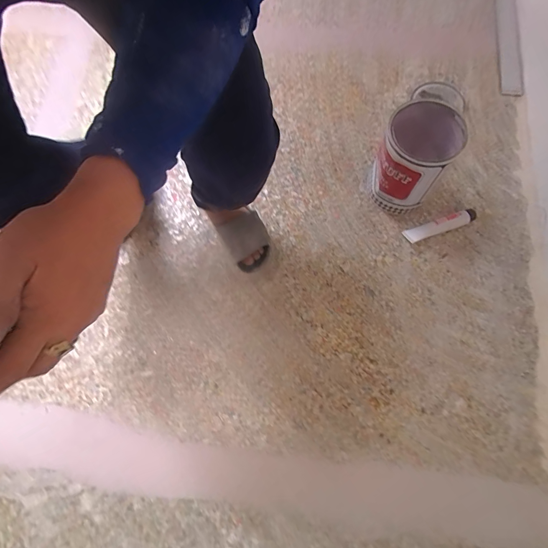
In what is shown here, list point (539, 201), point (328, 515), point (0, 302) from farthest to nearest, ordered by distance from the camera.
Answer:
point (539, 201)
point (328, 515)
point (0, 302)

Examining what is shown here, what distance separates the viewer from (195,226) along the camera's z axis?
32.65 inches

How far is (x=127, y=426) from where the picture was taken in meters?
0.682

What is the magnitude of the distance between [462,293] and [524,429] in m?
0.312

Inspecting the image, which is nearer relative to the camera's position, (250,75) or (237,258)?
(250,75)

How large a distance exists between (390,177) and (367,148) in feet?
0.701

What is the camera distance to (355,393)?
68.3 cm

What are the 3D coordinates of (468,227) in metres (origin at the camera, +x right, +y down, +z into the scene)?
(0.489, -0.117, 0.783)

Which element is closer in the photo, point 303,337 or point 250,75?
point 250,75

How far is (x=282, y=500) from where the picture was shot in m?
0.625

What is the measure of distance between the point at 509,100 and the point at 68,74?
1.315 m

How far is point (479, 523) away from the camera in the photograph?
0.599 meters

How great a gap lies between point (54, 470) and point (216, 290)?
0.516 meters

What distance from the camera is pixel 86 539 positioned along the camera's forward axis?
0.619 m

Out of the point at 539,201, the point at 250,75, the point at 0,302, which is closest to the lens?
the point at 0,302

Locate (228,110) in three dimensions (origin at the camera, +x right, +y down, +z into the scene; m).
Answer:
(-0.059, -0.209, 0.413)

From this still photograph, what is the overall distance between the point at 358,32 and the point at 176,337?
1061 mm

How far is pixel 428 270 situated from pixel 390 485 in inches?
19.10

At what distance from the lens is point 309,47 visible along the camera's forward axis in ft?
3.297

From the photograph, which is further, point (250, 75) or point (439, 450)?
point (439, 450)

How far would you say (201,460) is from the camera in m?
0.655

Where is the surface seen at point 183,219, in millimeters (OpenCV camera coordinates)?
(-238, -142, 838)

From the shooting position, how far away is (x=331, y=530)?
1.988ft
